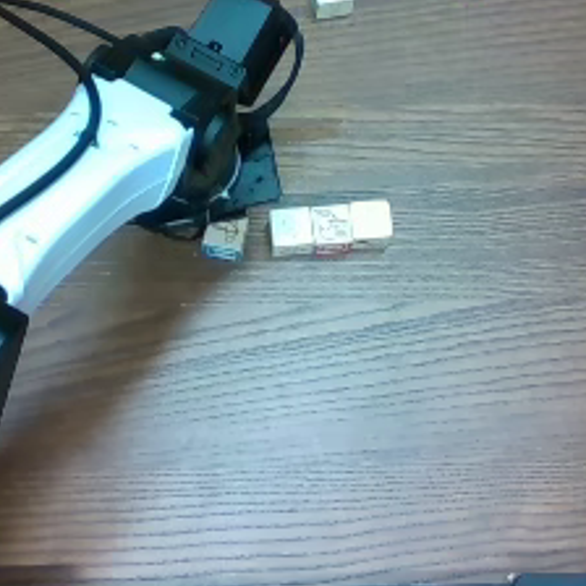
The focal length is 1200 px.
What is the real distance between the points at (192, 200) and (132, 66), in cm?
16.1
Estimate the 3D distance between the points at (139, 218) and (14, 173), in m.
0.276
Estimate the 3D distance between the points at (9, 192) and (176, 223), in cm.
28.8
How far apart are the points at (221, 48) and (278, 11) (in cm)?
4.7
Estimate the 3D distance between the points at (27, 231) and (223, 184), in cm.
27.0
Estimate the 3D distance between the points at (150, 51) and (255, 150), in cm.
18.1
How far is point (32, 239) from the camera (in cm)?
50.4
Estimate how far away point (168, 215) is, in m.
0.803
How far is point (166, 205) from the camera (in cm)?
80.5
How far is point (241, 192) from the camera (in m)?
0.800
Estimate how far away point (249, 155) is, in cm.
80.6
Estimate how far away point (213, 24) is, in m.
0.701
